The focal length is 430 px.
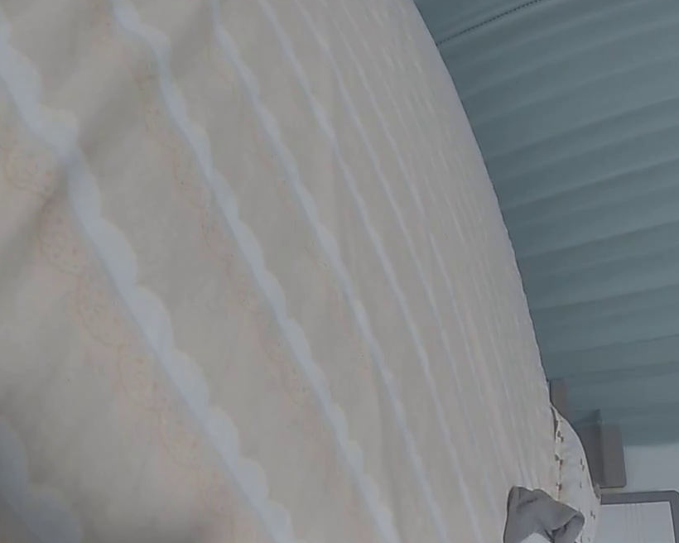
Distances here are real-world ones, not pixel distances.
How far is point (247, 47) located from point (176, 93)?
95mm

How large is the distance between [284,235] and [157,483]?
0.15 meters

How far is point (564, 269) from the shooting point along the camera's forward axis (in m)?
1.55

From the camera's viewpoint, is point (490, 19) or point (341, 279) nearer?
point (341, 279)

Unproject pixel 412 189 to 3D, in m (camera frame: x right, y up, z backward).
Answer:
(0.082, 0.091, -0.495)

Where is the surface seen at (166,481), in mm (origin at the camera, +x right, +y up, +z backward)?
(-62, -76, -136)

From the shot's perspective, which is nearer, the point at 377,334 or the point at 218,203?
the point at 218,203

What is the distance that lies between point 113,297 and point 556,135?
1569mm

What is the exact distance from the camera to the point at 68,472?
105 millimetres

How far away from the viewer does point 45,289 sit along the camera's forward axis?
0.12 meters

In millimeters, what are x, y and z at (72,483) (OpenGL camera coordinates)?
(-82, -64, -105)

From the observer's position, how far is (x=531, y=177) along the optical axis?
58.55 inches

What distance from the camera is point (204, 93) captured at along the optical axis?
22.2 centimetres

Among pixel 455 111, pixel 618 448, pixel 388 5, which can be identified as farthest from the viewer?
pixel 618 448

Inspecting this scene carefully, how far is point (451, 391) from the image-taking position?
0.45 metres

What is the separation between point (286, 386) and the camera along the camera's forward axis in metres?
0.21

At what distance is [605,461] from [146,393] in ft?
6.42

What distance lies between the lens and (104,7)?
0.18 metres

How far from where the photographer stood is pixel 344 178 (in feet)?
1.12

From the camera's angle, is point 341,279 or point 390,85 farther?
point 390,85

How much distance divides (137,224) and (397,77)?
1.785 feet

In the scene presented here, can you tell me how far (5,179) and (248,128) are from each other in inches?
5.95

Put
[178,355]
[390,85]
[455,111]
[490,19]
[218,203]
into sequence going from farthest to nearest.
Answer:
[490,19], [455,111], [390,85], [218,203], [178,355]
